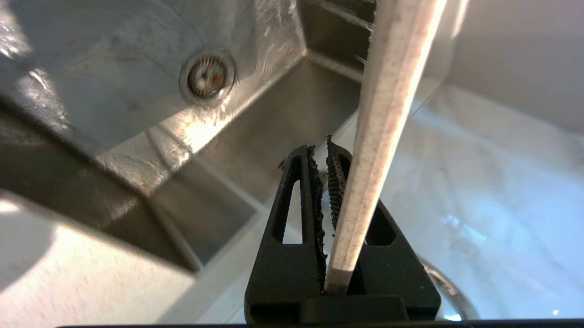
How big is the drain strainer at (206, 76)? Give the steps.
Physical size ≈ 10.3 cm
Endpoints: (205, 104), (208, 49)
Size in the image = √((208 - 205)² + (104 - 49)²) = 55 px
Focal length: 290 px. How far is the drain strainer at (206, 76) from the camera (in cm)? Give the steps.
Depth = focal length × physical size / size in the image = 290 × 10.3 / 55 = 54.3 cm
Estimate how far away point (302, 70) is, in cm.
67.9
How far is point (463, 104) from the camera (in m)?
0.724
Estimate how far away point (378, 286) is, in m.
0.072
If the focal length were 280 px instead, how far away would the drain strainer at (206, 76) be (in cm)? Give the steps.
Depth = focal length × physical size / size in the image = 280 × 10.3 / 55 = 52.4 cm
